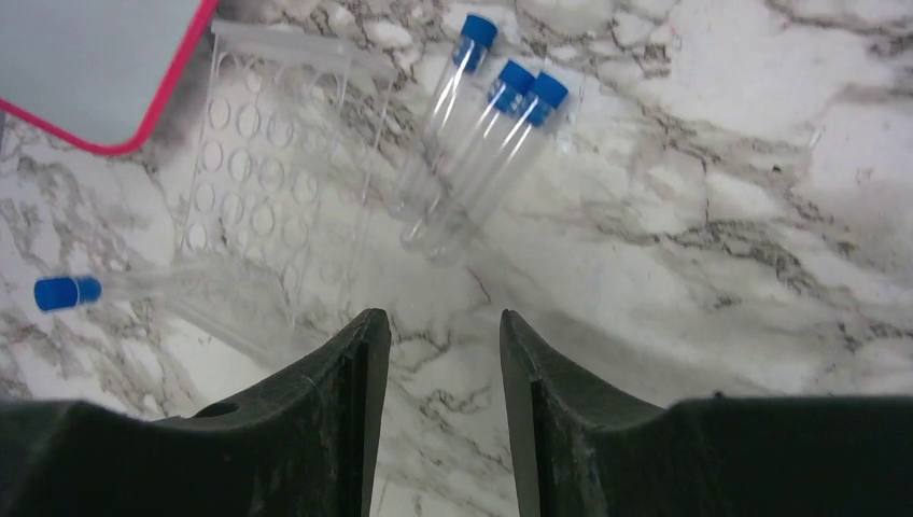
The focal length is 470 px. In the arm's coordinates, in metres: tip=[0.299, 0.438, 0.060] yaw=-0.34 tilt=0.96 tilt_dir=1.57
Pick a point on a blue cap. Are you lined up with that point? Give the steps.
Blue cap: at (61, 291)
Going straight down, the gripper lands at: (491, 309)
Error right in the picture ~ -0.133 m
Error up in the picture ~ 0.009 m
Picture right, in the arm's axes = (cos(yaw), sin(yaw)) = (cos(-0.34), sin(-0.34)) = (0.943, -0.333)
Picture up, in the arm's axes = (-sin(yaw), cos(yaw)) = (0.333, 0.943)
Move = error right * picture right + error up * picture up = -0.133 * (0.943, -0.333) + 0.009 * (0.333, 0.943) = (-0.122, 0.053) m
Target = tip + move = (0.299, 0.438) + (-0.122, 0.053) = (0.177, 0.491) m
Distance to move = sqrt((-0.122)**2 + 0.053**2) = 0.133 m
Lined up (within 0.02 m)? 0.133 >= 0.02, so no
